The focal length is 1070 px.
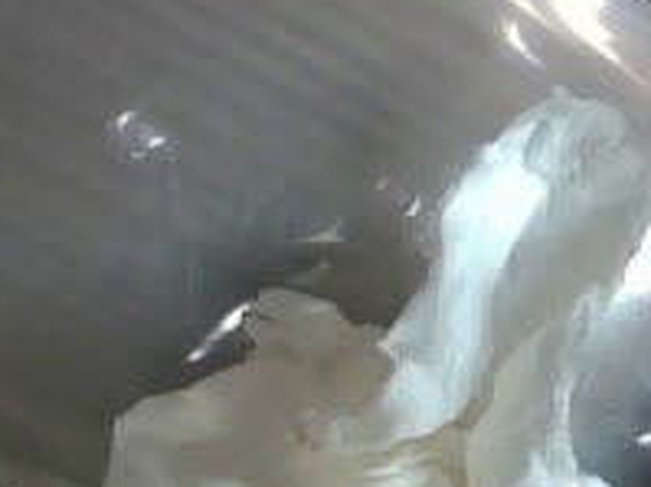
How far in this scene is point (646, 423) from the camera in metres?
0.22

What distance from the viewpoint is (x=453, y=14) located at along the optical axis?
215 mm

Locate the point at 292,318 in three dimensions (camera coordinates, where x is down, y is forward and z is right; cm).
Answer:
(1.4, 19.8, -0.6)

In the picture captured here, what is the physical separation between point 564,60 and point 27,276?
115 millimetres

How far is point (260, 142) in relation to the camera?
0.21m

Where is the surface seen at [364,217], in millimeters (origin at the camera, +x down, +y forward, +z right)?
(-5, 214, 8)

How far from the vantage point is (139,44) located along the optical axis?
207 mm

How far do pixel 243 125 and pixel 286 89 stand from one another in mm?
11

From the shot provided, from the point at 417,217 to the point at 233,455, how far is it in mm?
66

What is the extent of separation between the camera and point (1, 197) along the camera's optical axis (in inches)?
8.09

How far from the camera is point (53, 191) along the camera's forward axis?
0.21 meters

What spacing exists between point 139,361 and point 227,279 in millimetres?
24

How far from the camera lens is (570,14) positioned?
0.715ft

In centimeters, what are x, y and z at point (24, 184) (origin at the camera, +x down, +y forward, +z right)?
(-1.1, 20.6, -5.6)

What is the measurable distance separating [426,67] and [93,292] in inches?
3.11

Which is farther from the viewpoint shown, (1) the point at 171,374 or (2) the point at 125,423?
(1) the point at 171,374

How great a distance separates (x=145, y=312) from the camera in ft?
0.69

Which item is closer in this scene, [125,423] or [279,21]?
[125,423]

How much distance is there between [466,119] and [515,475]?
0.08m

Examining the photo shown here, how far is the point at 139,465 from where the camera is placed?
186mm
